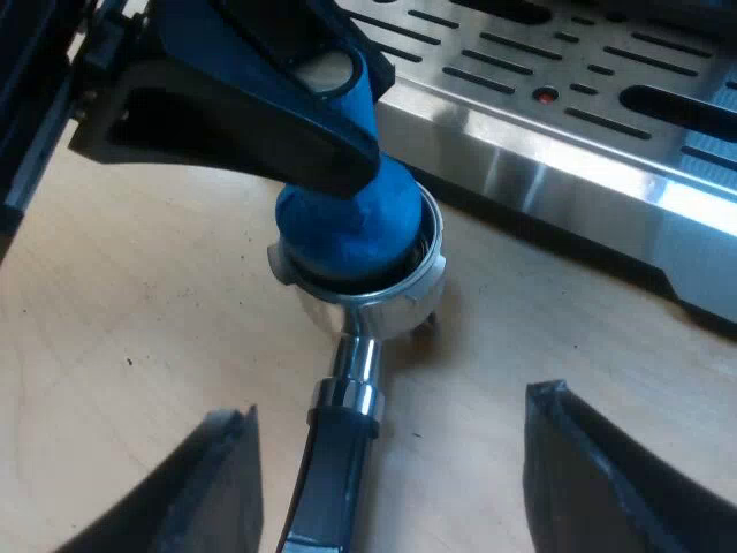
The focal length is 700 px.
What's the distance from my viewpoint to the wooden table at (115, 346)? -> The depth is 0.314 m.
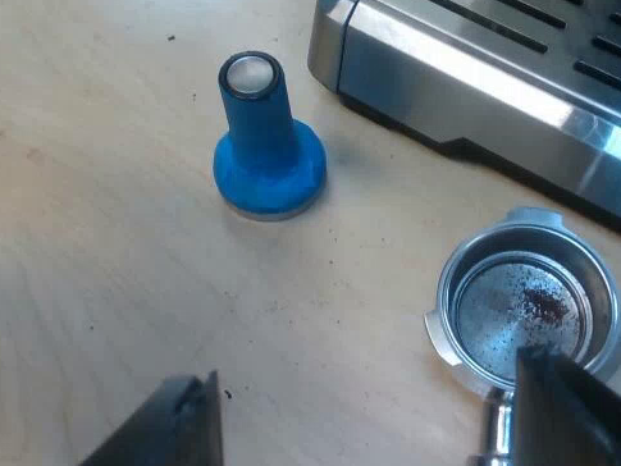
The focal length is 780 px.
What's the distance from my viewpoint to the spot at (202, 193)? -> The depth is 0.360 m.
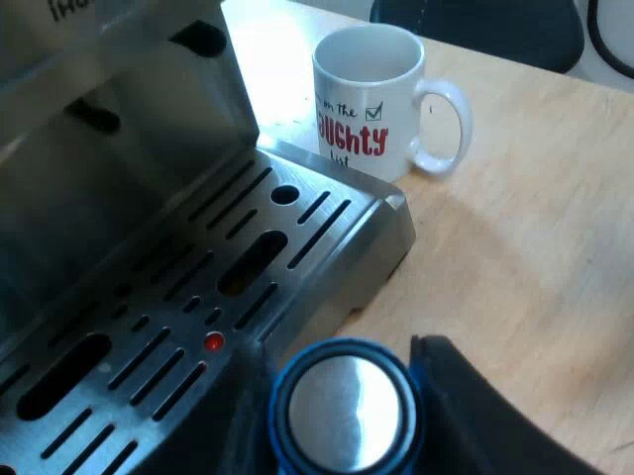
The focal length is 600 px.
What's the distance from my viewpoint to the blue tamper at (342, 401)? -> The depth is 0.098 m.
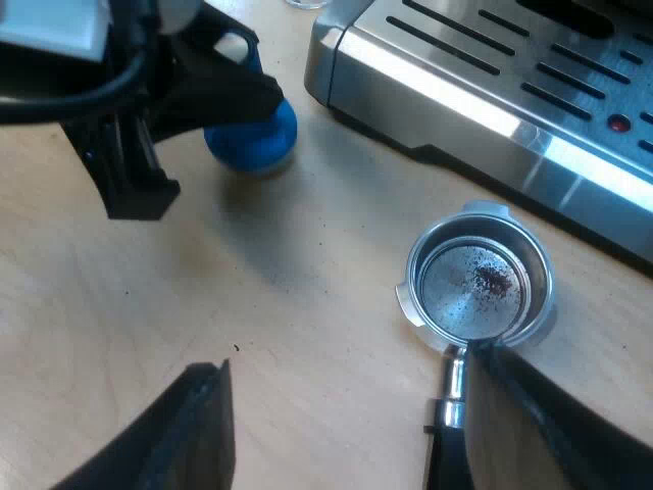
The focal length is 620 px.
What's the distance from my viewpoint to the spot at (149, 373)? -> The depth is 0.304 m.
